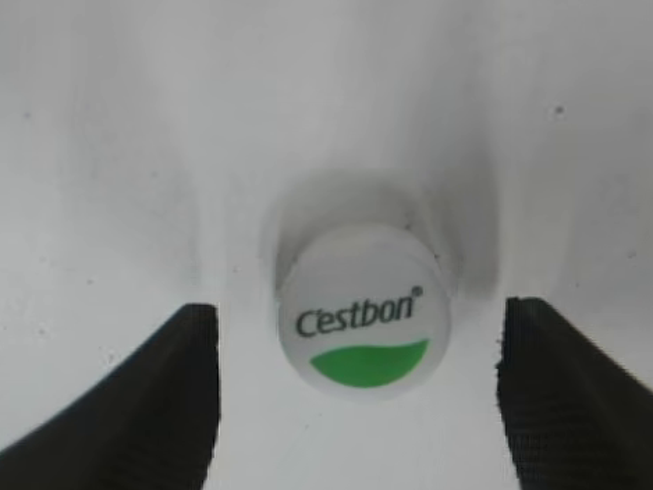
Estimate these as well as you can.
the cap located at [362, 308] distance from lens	11.7 cm.
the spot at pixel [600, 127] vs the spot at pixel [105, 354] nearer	The spot at pixel [600, 127].
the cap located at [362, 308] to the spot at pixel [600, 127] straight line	5.0 cm.
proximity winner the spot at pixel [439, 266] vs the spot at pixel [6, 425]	The spot at pixel [439, 266].
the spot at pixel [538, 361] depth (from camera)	9.8 cm.
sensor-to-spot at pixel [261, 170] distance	12.0 cm.
